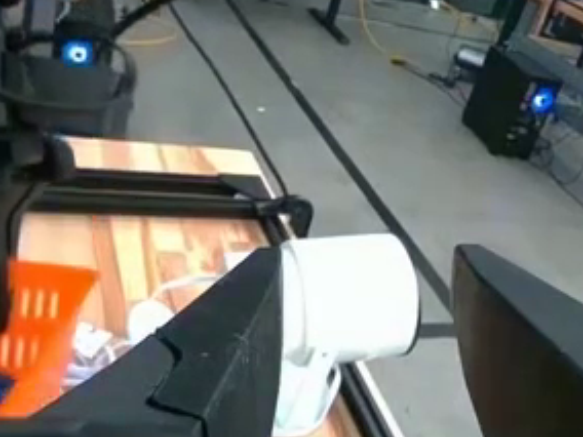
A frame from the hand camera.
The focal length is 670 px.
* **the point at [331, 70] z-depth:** 3.96 metres
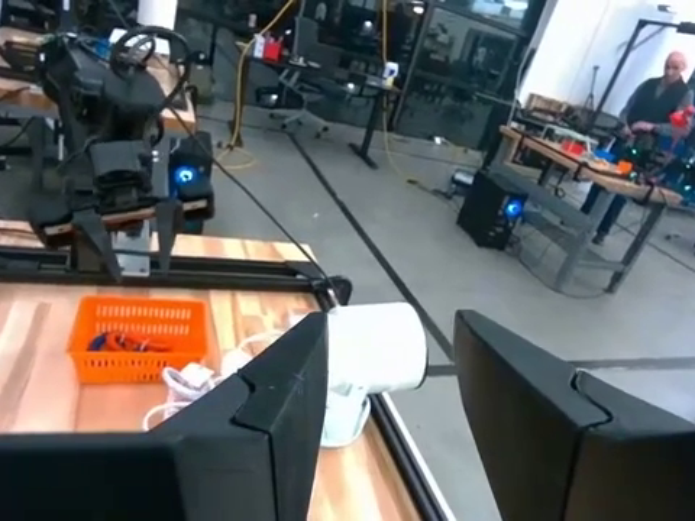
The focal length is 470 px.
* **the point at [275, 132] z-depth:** 4.76 metres
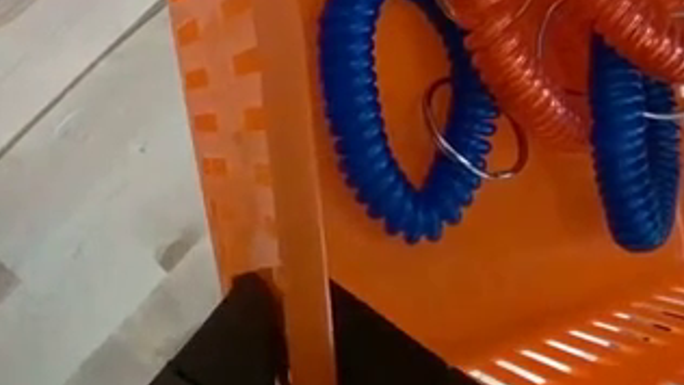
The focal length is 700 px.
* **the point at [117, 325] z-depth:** 0.29 metres
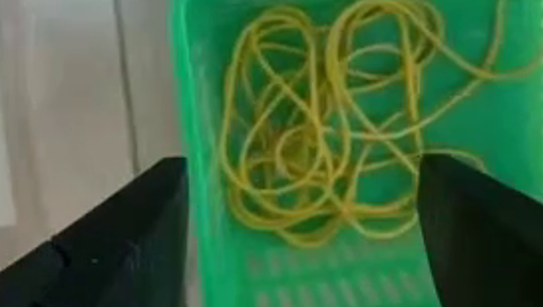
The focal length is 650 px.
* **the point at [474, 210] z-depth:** 0.09 metres
